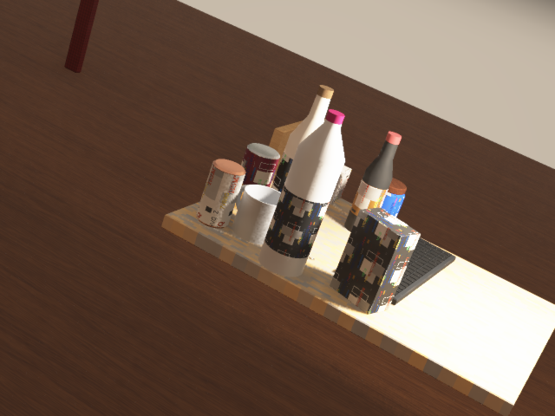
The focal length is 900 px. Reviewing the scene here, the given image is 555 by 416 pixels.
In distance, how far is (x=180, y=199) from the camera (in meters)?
3.541

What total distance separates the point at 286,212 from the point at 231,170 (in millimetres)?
159

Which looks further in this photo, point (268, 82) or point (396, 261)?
point (268, 82)

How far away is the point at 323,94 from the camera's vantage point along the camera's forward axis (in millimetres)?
1746

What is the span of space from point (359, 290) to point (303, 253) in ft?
0.401

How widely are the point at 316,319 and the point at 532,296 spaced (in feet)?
3.776

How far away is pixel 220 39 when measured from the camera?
635.0cm

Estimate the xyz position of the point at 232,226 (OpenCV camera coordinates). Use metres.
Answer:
(-0.088, 0.037, 1.755)

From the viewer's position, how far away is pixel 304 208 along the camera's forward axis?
5.213 ft

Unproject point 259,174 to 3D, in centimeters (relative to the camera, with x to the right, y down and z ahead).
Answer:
(-3.7, -7.0, 188.8)

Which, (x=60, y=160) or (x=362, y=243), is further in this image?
(x=60, y=160)

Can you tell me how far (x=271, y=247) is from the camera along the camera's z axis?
1.632 metres

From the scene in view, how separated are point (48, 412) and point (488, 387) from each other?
111.4 cm

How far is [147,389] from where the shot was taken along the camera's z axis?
2.344 m

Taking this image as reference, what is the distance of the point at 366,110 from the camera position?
19.199ft

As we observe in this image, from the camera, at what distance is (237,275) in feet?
10.194

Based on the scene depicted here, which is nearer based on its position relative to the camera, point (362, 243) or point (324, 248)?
point (362, 243)
